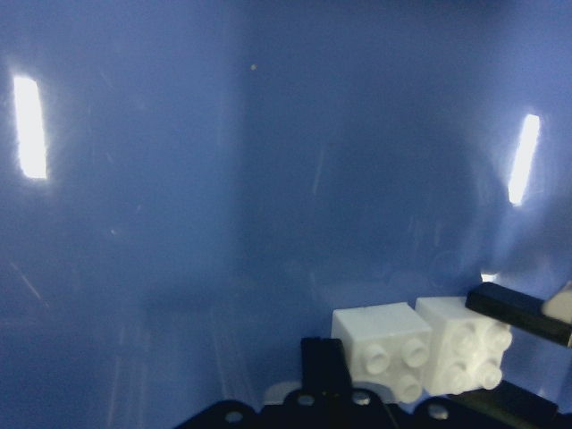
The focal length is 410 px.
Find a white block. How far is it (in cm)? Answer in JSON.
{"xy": [469, 341], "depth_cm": 15.8}
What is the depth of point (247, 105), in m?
0.13
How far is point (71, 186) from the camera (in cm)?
12.0
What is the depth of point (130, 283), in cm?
13.4
